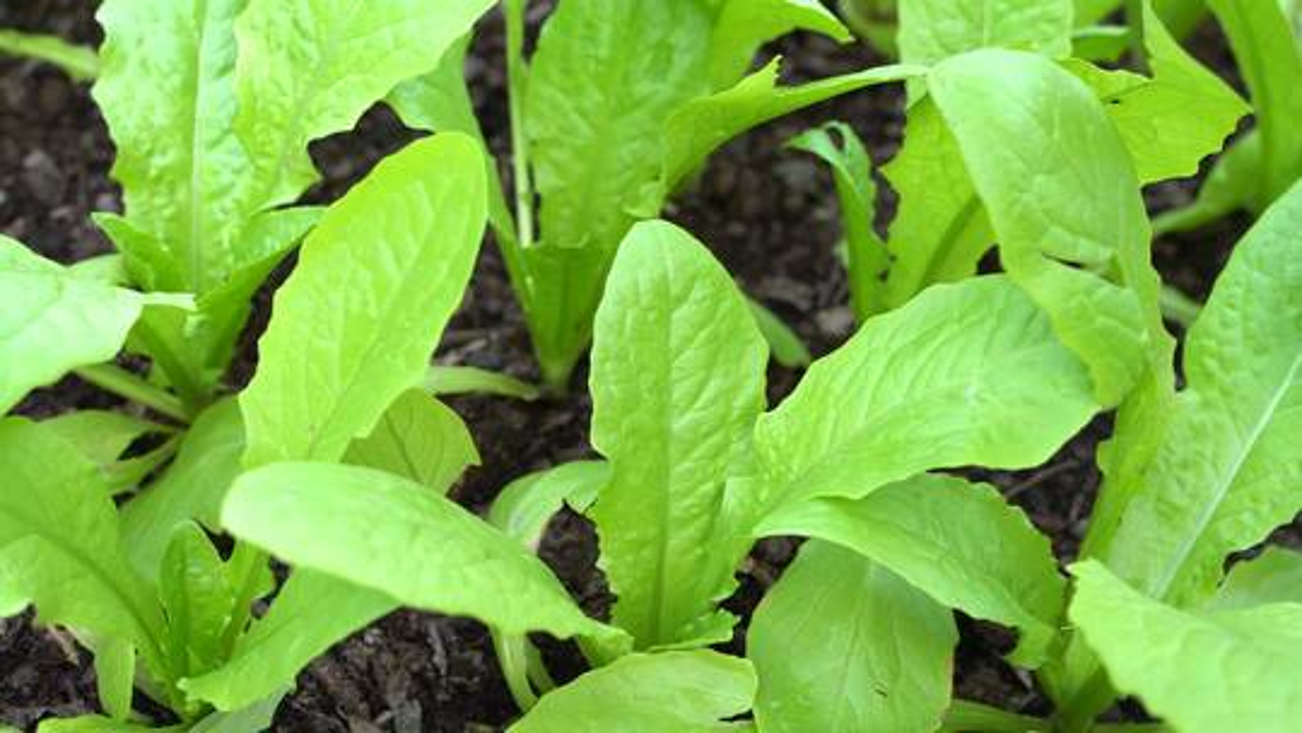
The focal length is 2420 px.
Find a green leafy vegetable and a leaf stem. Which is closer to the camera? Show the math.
Green leafy vegetable: at (669, 425), depth ≈ 50.9 cm
Leaf stem: at (133, 389), depth ≈ 58.3 cm
Compare the depths: 50.9 < 58.3
Answer: green leafy vegetable
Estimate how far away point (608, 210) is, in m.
0.595
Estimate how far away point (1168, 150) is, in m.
0.552
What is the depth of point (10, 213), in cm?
66.0
